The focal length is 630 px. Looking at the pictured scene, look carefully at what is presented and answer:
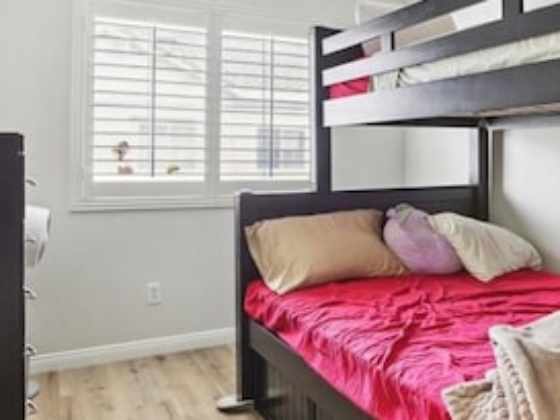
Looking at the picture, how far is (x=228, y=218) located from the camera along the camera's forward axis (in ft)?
12.9

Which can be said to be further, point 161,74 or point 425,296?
point 161,74

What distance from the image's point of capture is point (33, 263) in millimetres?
2886

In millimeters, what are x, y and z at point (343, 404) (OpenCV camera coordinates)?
(209, 600, 2015)

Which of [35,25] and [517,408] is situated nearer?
[517,408]

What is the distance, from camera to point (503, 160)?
11.0 ft

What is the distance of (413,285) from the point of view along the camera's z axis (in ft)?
8.93

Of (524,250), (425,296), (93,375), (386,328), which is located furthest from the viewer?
(93,375)

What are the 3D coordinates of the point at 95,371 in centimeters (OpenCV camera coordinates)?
(-93, 83, 360)

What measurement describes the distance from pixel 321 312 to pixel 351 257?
0.54 m

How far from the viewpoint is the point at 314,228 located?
9.61ft

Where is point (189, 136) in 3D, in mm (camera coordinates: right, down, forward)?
(-500, -438, 3794)

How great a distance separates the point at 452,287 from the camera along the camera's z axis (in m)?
2.67

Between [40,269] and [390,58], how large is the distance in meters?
2.26

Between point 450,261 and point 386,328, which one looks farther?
point 450,261

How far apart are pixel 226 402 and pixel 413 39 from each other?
1851 mm

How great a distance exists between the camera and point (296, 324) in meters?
2.45

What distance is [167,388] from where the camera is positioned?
10.8 feet

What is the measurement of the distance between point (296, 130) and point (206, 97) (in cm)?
61

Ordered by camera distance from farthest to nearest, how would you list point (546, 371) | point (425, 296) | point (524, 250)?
point (524, 250), point (425, 296), point (546, 371)

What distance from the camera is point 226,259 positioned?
3.94 metres

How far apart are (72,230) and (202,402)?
3.93 ft

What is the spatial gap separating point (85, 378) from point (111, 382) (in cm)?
18
